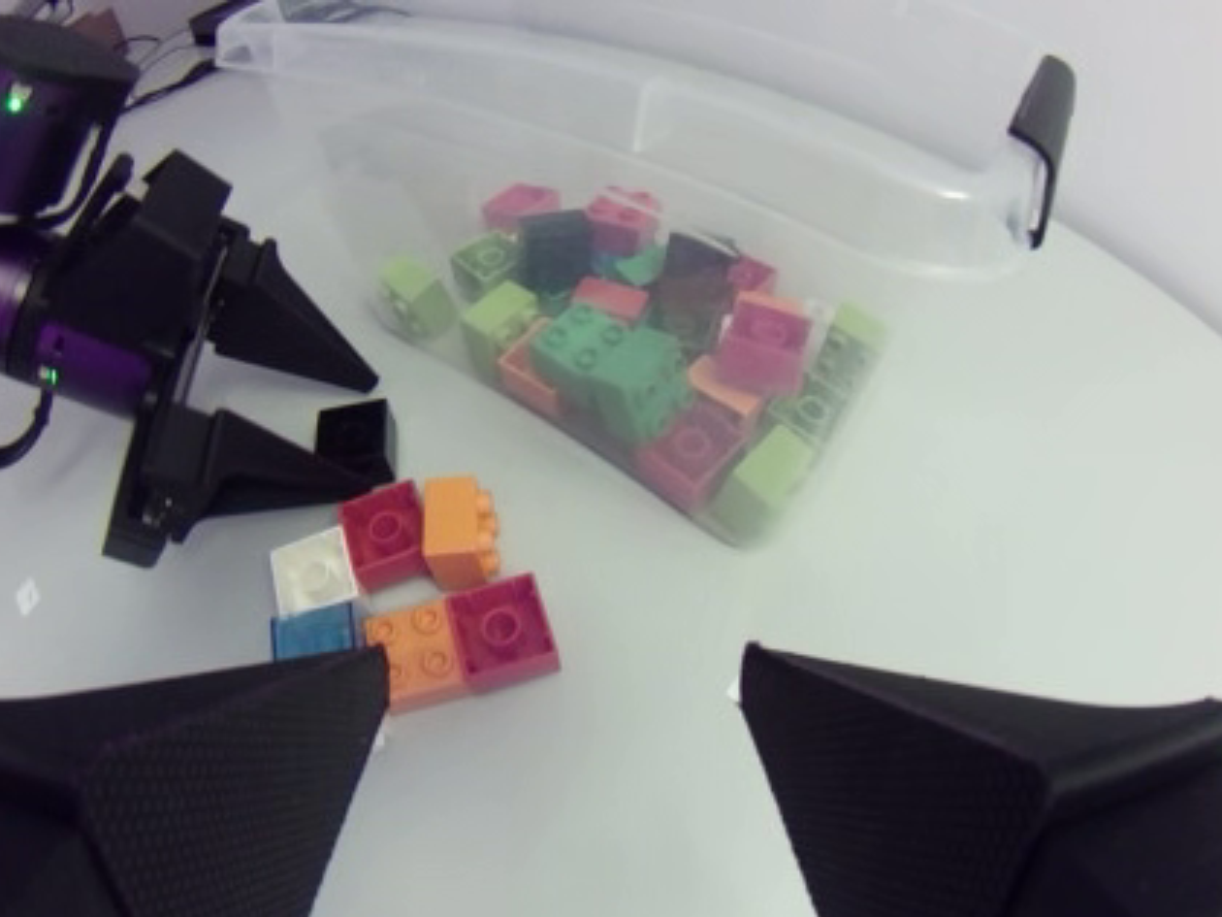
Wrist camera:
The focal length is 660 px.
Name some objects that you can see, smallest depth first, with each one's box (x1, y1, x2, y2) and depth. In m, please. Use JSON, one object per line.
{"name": "red toy block", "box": [727, 256, 777, 294], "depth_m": 0.139}
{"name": "clear plastic bin", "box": [218, 0, 1074, 544], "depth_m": 0.142}
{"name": "red toy block", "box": [588, 186, 660, 256], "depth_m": 0.153}
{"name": "pink toy block", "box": [716, 294, 812, 393], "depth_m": 0.158}
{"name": "green toy block", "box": [768, 376, 847, 445], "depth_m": 0.164}
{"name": "green toy block", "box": [608, 245, 666, 288], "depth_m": 0.166}
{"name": "pink toy block", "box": [483, 183, 562, 233], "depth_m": 0.177}
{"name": "red toy block", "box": [573, 277, 649, 326], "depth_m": 0.181}
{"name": "green toy block", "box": [710, 425, 815, 539], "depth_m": 0.195}
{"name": "green toy block", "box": [451, 233, 518, 300], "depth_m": 0.212}
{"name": "green toy block", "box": [591, 329, 692, 445], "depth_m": 0.214}
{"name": "orange toy block", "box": [364, 600, 468, 713], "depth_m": 0.218}
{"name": "red toy block", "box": [637, 402, 748, 512], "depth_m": 0.225}
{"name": "red toy block", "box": [445, 573, 562, 693], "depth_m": 0.225}
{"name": "green toy block", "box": [532, 303, 628, 408], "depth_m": 0.227}
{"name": "orange toy block", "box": [422, 475, 500, 591], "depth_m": 0.230}
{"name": "green toy block", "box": [463, 282, 538, 381], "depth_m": 0.246}
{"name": "red toy block", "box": [338, 480, 425, 591], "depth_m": 0.246}
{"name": "red toy block", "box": [498, 317, 562, 419], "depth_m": 0.269}
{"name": "green toy block", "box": [381, 256, 457, 338], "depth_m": 0.277}

